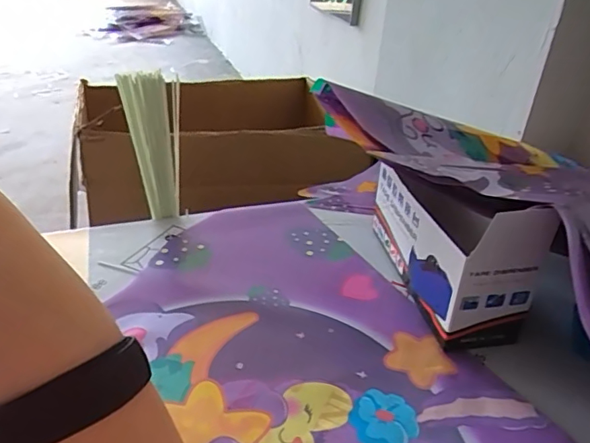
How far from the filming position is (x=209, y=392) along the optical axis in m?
0.413

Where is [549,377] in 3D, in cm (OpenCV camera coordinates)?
(23.0, 14.1, 45.7)

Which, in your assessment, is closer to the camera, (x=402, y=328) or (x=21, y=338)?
(x=21, y=338)

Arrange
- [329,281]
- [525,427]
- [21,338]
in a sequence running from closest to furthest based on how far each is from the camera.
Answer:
[21,338] → [525,427] → [329,281]

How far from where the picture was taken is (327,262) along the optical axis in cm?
57.4

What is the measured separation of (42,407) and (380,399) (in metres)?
0.277

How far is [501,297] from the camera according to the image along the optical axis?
0.439 meters

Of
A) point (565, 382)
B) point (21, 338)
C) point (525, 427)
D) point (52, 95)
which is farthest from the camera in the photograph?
point (52, 95)

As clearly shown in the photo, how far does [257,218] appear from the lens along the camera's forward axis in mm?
647

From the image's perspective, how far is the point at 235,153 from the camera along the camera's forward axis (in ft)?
3.339

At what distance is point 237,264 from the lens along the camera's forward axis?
558 millimetres

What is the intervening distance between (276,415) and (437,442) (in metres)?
0.124

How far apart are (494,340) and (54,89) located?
2563 mm

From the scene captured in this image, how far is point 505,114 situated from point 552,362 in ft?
2.827

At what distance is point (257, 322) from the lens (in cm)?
48.6

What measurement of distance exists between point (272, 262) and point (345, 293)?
0.300ft

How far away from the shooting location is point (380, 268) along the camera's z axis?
0.567 m

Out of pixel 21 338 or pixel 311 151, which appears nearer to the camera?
pixel 21 338

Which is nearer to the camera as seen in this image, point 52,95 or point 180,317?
point 180,317

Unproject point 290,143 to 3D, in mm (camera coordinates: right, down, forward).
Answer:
(-9, -156, 1012)

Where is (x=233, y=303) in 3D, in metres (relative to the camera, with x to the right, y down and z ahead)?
(-0.062, 0.082, 0.507)

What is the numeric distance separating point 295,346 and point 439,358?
0.130m

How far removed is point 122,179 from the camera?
94.5cm
